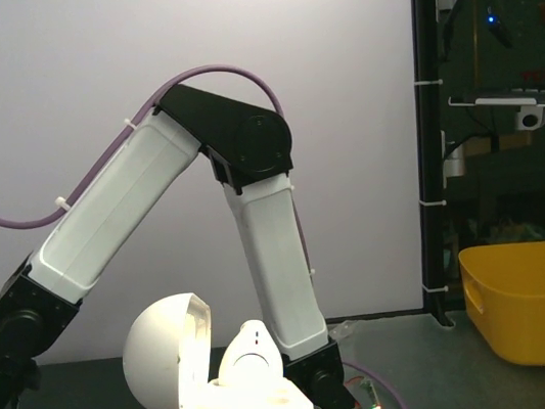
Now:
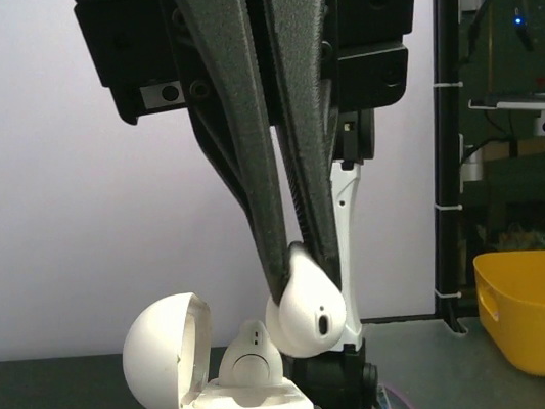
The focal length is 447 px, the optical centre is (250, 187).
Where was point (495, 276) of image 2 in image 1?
[479, 270]
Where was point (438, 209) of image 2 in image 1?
[422, 205]
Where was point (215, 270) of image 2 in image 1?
[205, 272]
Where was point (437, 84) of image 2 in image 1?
[417, 82]
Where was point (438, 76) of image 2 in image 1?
[418, 74]
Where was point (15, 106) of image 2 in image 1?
[1, 115]
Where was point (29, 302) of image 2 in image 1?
hidden
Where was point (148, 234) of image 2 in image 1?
[138, 239]
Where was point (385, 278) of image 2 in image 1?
[374, 275]
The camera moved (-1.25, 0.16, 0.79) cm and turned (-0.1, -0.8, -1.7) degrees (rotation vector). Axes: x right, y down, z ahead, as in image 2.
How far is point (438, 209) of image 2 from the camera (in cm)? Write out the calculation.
In image 1: (422, 205)
Lens distortion: small
Corrected for the turn = (422, 205) rotated by (0.1, 0.8, 1.7) degrees = (429, 210)
Disparity in x = 429 - 438 = -9 px, too small to triangulate
Depth ~ 77.2 cm
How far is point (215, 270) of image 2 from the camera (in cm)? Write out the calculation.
In image 1: (205, 272)
Lens distortion: small
Corrected for the turn = (205, 272) rotated by (0.1, 0.8, 1.7) degrees = (209, 270)
Disparity in x = 209 - 215 = -6 px, too small to triangulate
Depth ~ 80.4 cm
